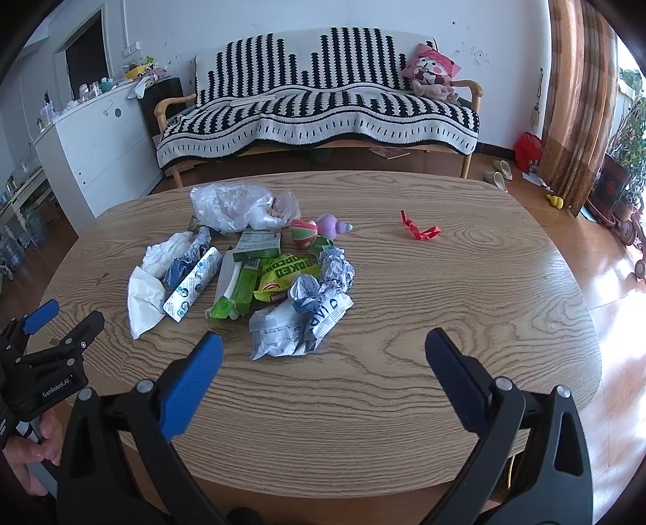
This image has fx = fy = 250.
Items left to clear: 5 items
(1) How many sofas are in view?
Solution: One sofa
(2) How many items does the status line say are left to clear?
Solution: There are 5 items left to clear.
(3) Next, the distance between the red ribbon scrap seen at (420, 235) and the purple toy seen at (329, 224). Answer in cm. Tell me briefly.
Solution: Around 13.6 cm, point to point.
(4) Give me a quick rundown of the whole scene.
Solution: A wooden table in a living room has a pile of crumpled wrappers, packets and small toys on it, with black gripper arms in the foreground. Behind it is a wooden-framed sofa draped with a black and white patterned cover. A white cabinet stands on the left and a brown curtain hangs on the right.
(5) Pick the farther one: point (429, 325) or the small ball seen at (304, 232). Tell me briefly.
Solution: The small ball seen at (304, 232) is the farther one.
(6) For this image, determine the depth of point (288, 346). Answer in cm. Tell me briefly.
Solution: 22.8 cm or so.
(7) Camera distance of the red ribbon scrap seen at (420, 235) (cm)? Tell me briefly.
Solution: 34.3 cm, roughly.
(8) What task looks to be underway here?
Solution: It looks like clearing or sorting the wrappers and small items on the table.
